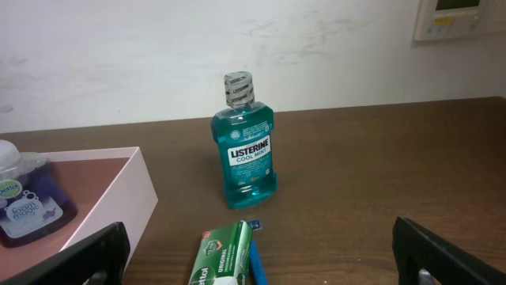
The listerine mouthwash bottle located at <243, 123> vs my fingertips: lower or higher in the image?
In the image, the listerine mouthwash bottle located at <243, 123> appears higher than the fingertips.
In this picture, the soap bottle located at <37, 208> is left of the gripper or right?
Left.
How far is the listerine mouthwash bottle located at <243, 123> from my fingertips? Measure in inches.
It measures 8.0 inches.
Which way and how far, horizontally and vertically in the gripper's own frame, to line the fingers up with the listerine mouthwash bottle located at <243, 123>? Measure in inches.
Move 0.4 inches to the left and 1.2 inches down.
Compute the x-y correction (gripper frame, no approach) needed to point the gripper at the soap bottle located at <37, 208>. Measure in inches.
The in-plane displacement from the gripper axis to the soap bottle located at <37, 208> amounts to 10.4 inches to the left and 5.2 inches down.
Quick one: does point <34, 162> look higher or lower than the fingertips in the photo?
In the photo, point <34, 162> appears higher than the fingertips.
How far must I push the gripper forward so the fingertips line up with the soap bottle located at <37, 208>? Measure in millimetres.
Still 176 millimetres.
